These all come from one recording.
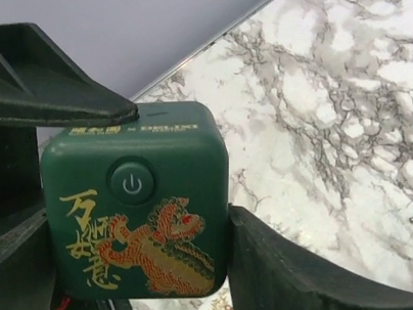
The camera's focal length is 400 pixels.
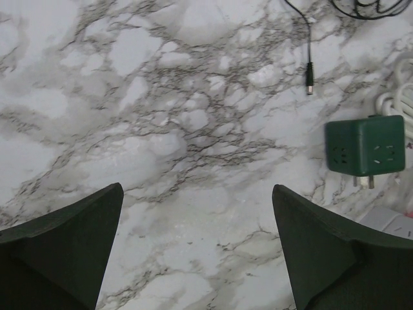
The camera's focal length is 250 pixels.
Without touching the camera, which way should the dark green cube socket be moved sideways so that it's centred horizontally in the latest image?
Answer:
left
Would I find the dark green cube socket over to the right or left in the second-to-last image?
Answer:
left
